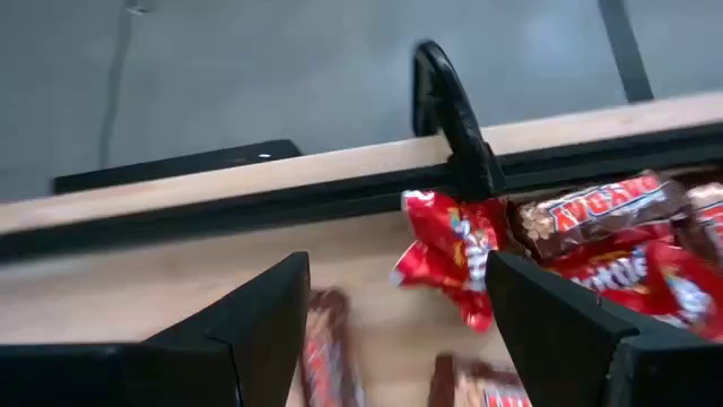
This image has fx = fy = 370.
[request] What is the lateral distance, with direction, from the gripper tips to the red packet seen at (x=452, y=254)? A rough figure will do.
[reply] 3 cm to the right
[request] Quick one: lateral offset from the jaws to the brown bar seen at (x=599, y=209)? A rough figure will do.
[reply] 11 cm to the right
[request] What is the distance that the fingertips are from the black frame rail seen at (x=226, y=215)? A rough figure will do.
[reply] around 15 cm
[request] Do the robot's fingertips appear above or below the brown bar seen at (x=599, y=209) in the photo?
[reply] below
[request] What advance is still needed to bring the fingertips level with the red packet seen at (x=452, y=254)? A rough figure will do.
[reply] around 7 cm
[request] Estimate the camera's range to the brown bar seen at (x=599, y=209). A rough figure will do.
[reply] around 19 cm
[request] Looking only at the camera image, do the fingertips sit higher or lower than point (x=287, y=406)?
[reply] higher
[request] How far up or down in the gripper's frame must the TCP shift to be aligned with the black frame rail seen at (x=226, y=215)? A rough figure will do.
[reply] 3 cm down
